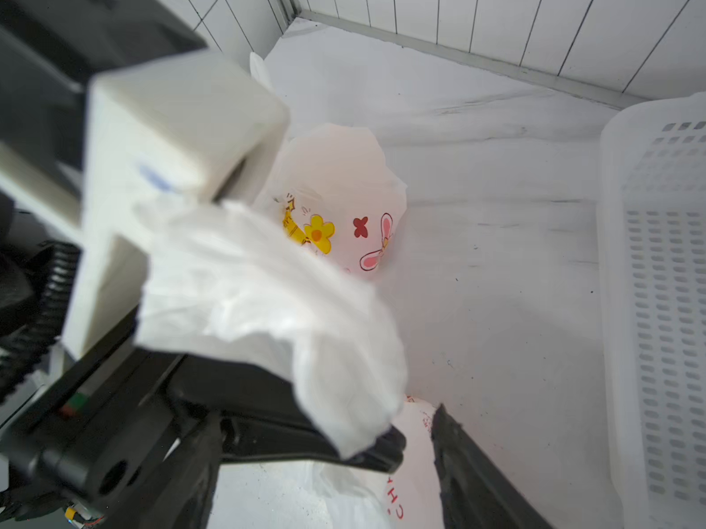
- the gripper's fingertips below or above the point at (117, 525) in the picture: above
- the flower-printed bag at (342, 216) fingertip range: 9.3 inches
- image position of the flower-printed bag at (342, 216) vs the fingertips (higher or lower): higher
